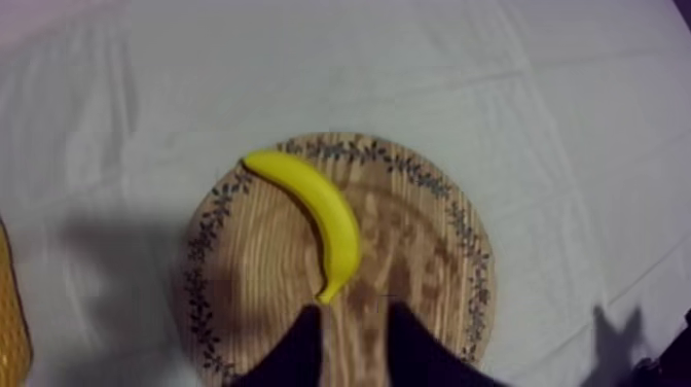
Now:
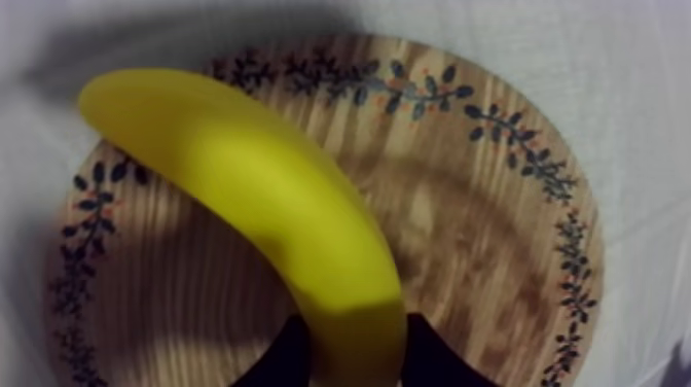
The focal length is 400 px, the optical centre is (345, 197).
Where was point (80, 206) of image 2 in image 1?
[214, 202]
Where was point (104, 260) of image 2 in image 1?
[222, 230]
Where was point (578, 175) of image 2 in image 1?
[451, 184]
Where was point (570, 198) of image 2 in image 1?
[449, 195]
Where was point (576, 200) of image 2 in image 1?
[453, 196]
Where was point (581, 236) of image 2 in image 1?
[463, 216]
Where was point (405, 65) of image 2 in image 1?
[354, 142]
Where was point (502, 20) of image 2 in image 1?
[400, 119]
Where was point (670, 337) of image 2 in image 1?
[584, 298]
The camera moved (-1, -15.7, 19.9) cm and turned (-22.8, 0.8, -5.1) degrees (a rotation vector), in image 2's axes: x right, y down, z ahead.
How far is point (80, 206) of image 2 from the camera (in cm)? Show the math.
Same point in image 1: (214, 202)
Lens distortion: too large to triangulate
Estimated depth ≈ 15.3 cm
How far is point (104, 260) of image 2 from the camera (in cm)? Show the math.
Same point in image 1: (222, 230)
Lens distortion: too large to triangulate
Estimated depth ≈ 16.0 cm
